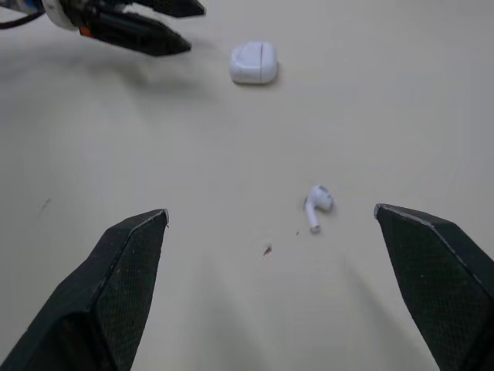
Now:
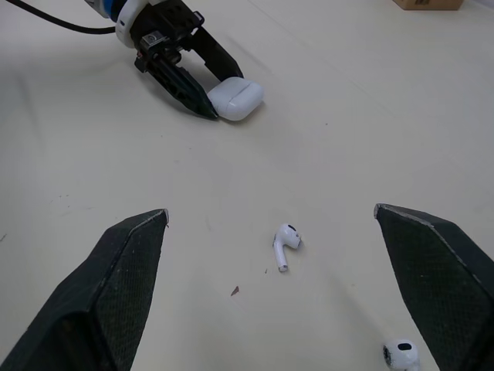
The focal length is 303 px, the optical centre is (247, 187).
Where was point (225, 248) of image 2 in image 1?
[254, 210]
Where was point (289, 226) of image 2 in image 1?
[320, 187]
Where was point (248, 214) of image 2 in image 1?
[277, 177]
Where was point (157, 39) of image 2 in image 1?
moved
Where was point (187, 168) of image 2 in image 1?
[212, 133]
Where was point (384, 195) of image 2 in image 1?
[418, 157]
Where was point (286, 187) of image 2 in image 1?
[315, 150]
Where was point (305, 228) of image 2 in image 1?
[336, 190]
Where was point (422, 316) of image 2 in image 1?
on the gripper
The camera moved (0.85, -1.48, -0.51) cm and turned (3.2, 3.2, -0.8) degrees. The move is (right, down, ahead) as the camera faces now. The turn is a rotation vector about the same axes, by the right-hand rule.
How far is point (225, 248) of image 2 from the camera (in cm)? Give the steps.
Match in image 1: (254, 210)
Lens distortion: small
Without the rotation = (254, 210) rotated by (-3.2, -3.2, 0.8) degrees = (237, 227)
Shift in y = 227 - 248 = -21 px
Pixels from centre = 227 - 187 = 40 px
Depth = (focal length * move down - pixels from centre * move ahead) / shift = (303 * (-1.48) - 40 * (-0.51)) / (-21) = (-448.44 - (-20.4)) / (-21) = -428.04 / (-21) = 20.4 cm
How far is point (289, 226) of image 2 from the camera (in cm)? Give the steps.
Match in image 1: (320, 187)
Lens distortion: small
Without the rotation = (320, 187) rotated by (-3.2, -3.2, 0.8) degrees = (302, 205)
Shift in y = 205 - 226 = -21 px
Pixels from centre = 205 - 187 = 18 px
Depth = (focal length * move down - pixels from centre * move ahead) / shift = (303 * (-1.48) - 18 * (-0.51)) / (-21) = (-448.44 - (-9.18)) / (-21) = -439.26 / (-21) = 20.9 cm
